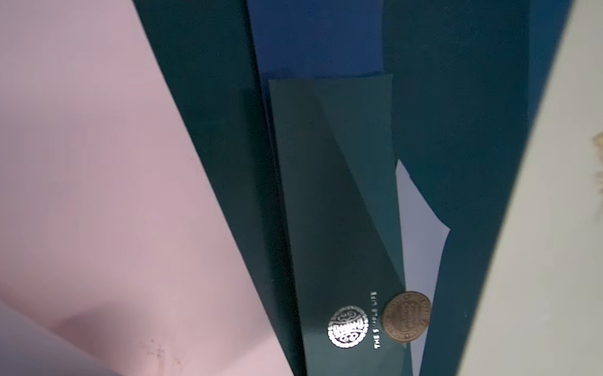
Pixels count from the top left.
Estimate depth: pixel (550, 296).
Roughly 0.094 m.
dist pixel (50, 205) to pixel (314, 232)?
Roughly 0.109 m.
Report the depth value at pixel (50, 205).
Roughly 0.088 m.
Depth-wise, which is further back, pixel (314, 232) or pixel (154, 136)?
Pixel (314, 232).
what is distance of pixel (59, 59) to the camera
Roughly 0.092 m.
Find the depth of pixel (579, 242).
Roughly 0.094 m.
